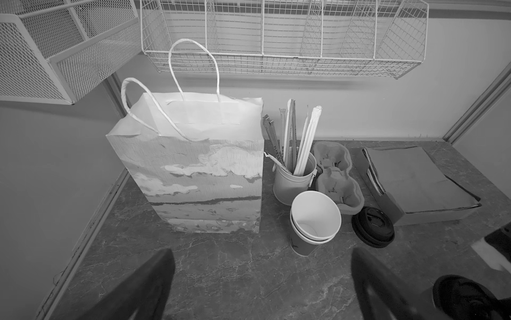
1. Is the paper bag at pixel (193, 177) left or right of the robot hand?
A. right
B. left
B
